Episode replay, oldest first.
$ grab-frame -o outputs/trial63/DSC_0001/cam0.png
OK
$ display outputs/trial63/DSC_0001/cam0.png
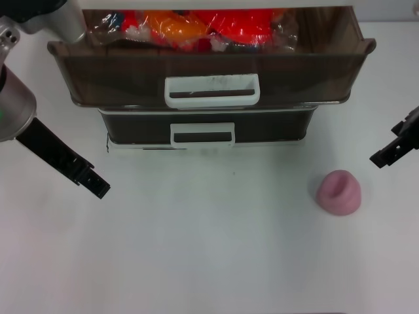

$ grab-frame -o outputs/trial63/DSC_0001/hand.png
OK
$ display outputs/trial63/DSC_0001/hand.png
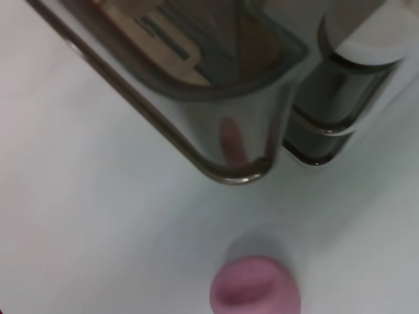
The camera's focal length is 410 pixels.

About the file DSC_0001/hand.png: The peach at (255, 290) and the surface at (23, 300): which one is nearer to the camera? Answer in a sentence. The peach at (255, 290) is nearer.
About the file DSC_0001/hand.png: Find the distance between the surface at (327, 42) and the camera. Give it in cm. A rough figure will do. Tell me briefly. About 15cm from the camera.
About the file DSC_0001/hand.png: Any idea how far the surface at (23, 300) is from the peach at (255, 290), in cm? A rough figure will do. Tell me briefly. About 20cm, straight-line.
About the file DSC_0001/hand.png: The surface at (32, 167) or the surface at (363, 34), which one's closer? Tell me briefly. The surface at (363, 34), it seems.
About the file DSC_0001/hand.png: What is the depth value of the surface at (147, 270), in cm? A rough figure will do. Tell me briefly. Roughly 34cm.
